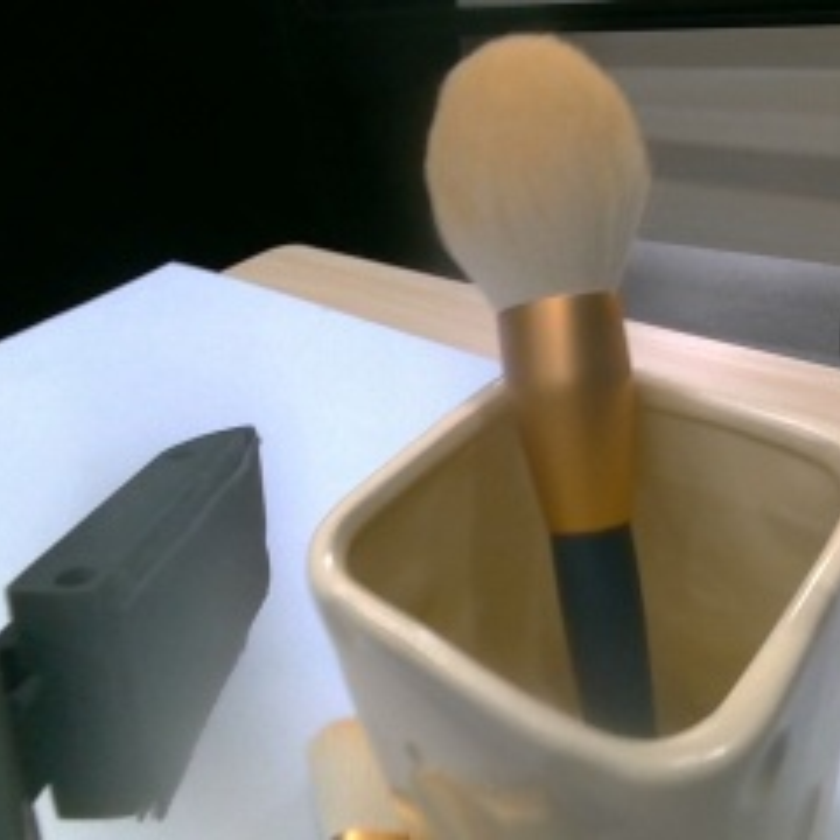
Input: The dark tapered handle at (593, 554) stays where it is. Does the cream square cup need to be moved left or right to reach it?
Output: right
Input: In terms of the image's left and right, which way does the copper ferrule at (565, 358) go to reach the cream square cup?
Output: left
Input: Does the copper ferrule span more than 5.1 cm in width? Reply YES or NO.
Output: NO.
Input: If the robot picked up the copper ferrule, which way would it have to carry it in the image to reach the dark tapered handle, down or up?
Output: down
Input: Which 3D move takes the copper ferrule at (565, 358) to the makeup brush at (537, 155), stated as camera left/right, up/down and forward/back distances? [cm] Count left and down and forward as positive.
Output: 0.6, -3.5, -1.0
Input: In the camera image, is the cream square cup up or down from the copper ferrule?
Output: down
